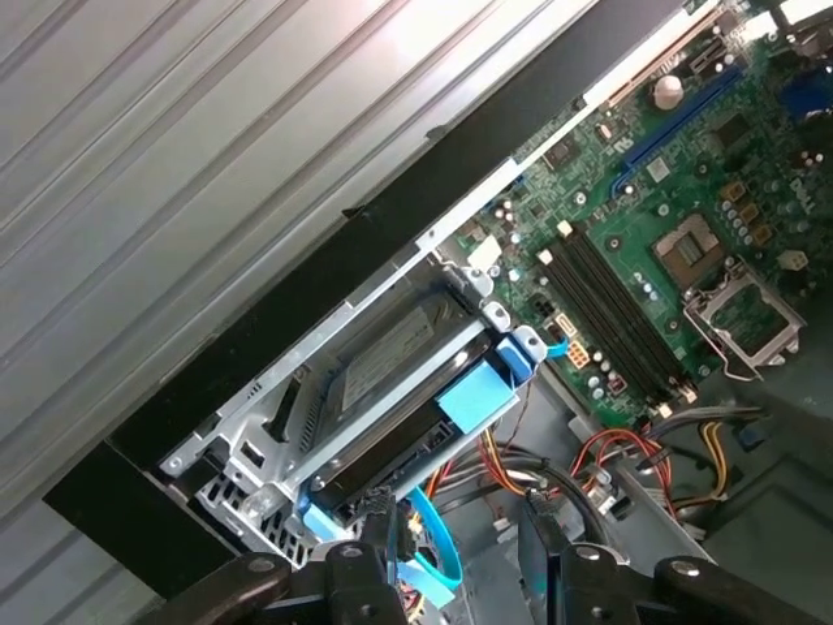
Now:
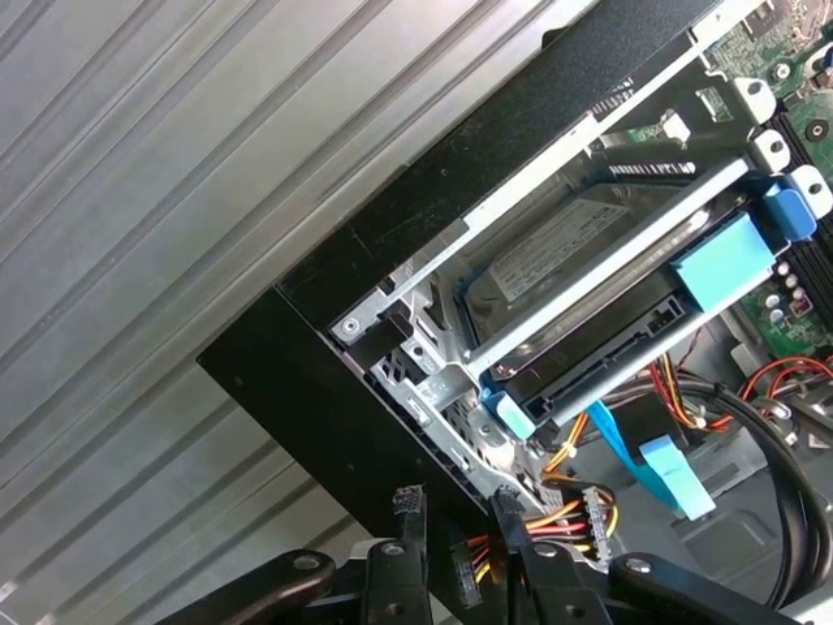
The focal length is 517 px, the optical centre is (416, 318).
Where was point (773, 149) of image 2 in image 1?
[497, 314]
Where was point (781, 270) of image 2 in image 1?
[596, 357]
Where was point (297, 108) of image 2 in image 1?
[176, 229]
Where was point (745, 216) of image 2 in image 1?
[484, 363]
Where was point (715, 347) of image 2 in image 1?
[559, 418]
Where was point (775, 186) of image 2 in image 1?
[505, 339]
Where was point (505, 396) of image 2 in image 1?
[312, 506]
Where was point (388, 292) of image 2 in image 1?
[205, 434]
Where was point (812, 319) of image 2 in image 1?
[630, 394]
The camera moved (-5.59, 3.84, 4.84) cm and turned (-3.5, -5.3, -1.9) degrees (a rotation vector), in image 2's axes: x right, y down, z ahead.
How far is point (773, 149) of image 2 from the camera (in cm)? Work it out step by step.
Same point in image 1: (497, 314)
Lens distortion: small
Corrected for the turn = (497, 314) rotated by (3.5, 5.3, 1.9) degrees = (548, 286)
Disparity in x = 548 - 773 = -225 px
Pixels from centre = 548 - 416 = 132 px
Depth = (focal length * move right - pixels from centre * move ahead) / disparity = (517 * (-5.59) - 132 * 4.84) / (-225) = (-2890.03 - 638.88) / (-225) = -3528.91 / (-225) = 15.7 cm
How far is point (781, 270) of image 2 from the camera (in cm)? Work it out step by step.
Same point in image 1: (596, 357)
Lens distortion: small
Corrected for the turn = (596, 357) rotated by (3.5, 5.3, 1.9) degrees = (650, 333)
Disparity in x = 650 - 781 = -131 px
Pixels from centre = 650 - 416 = 234 px
Depth = (focal length * move right - pixels from centre * move ahead) / disparity = (517 * (-5.59) - 234 * 4.84) / (-131) = (-2890.03 - 1132.56) / (-131) = -4022.59 / (-131) = 30.7 cm
